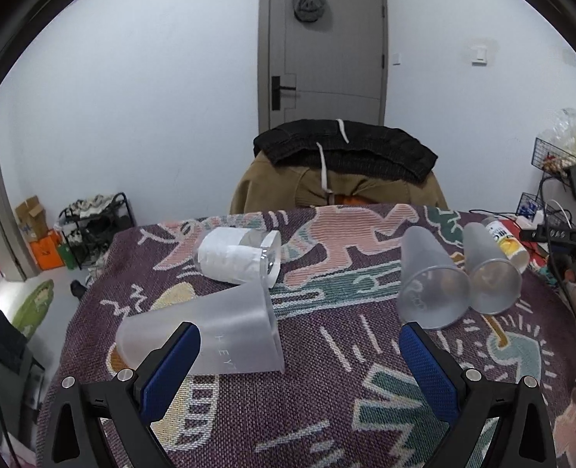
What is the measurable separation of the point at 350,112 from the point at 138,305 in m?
1.63

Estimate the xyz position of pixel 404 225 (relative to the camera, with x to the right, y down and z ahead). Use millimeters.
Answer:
(214, -19, 402)

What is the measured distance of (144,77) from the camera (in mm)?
1084

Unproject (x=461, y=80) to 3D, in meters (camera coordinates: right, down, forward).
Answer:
(0.795, -0.753, 0.717)

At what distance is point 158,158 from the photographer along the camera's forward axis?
1396 millimetres

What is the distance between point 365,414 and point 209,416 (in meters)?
0.13

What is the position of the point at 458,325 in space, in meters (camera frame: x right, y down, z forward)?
(0.208, 0.108, 0.220)

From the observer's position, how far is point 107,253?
0.32m

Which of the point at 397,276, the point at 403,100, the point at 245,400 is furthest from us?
the point at 403,100

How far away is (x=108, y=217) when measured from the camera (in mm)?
1309

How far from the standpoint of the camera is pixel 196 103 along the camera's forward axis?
4.168 feet

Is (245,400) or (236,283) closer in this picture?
(245,400)

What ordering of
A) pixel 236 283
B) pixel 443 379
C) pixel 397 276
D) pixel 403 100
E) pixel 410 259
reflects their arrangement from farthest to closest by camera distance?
pixel 403 100
pixel 397 276
pixel 236 283
pixel 410 259
pixel 443 379

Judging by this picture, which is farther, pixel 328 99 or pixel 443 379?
pixel 328 99

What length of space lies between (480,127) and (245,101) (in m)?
1.31

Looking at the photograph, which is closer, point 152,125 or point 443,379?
point 443,379

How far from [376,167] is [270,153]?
0.27 metres

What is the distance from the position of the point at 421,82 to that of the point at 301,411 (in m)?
1.53

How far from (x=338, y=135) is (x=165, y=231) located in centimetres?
47.5

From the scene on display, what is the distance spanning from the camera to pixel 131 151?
4.327ft

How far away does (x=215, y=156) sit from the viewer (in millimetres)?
1480

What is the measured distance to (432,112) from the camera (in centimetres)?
99.5

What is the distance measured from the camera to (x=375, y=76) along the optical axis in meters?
1.32
